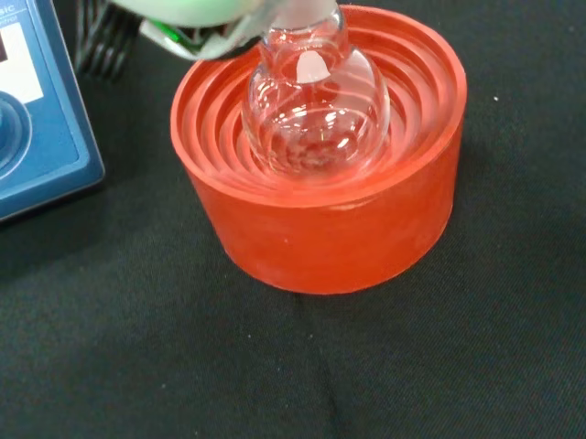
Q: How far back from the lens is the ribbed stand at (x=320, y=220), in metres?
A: 0.156 m
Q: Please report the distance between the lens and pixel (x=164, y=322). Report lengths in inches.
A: 7.6 in
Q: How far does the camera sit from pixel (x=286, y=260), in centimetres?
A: 17.6 cm
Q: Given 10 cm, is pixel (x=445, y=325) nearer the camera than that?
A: no
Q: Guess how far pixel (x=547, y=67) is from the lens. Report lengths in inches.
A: 9.5 in
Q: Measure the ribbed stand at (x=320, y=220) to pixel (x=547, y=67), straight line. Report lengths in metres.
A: 0.146 m
